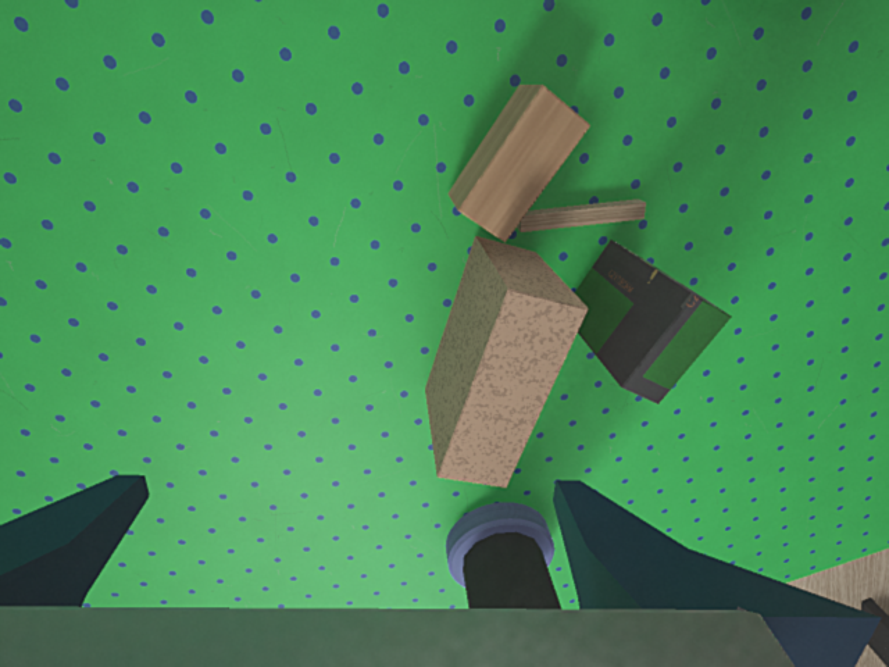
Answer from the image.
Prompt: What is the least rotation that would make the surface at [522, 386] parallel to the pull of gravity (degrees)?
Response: roughly 90 degrees

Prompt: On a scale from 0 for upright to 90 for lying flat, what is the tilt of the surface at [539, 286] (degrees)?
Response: roughly 0 degrees

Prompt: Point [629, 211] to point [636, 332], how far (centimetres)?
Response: roughly 8.3 cm

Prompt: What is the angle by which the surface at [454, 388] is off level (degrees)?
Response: roughly 90 degrees

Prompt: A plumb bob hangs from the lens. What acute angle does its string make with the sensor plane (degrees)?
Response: roughly 62 degrees

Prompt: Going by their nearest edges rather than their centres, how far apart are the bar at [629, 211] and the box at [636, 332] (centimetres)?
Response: roughly 1.3 cm

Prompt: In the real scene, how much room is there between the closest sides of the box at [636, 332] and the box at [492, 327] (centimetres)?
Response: roughly 3.2 cm

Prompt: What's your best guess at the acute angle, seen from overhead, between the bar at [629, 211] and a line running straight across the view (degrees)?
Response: roughly 4 degrees

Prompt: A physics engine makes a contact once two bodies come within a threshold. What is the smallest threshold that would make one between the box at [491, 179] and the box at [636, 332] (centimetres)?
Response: roughly 7.1 cm

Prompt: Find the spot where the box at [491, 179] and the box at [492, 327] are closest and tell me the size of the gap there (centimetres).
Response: roughly 1.0 cm

